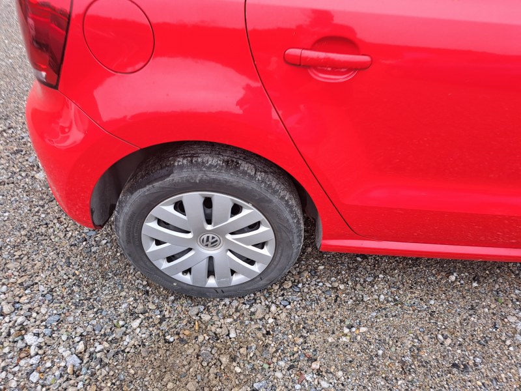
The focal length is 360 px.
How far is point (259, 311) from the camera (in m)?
1.232
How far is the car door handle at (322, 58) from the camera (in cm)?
74.4
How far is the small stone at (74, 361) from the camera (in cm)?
106.7
